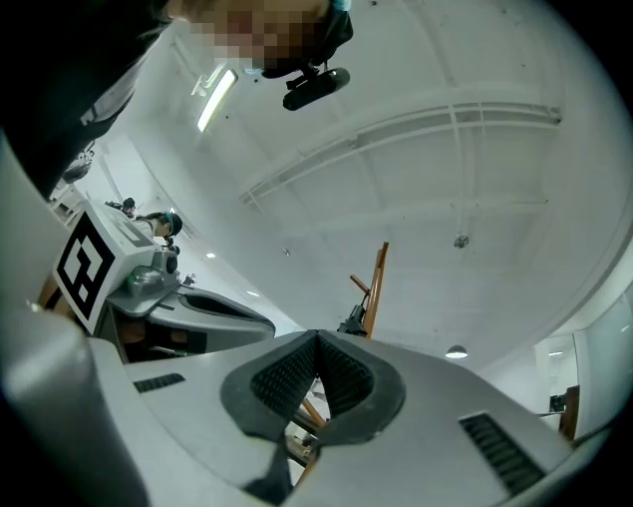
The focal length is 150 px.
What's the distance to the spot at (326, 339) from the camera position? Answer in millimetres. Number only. 90
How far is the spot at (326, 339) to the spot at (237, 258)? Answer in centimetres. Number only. 448.6
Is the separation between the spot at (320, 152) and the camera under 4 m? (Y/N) Y
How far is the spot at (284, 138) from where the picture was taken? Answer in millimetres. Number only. 1983
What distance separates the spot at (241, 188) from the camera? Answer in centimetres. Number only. 318.2
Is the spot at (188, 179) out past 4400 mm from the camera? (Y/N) N
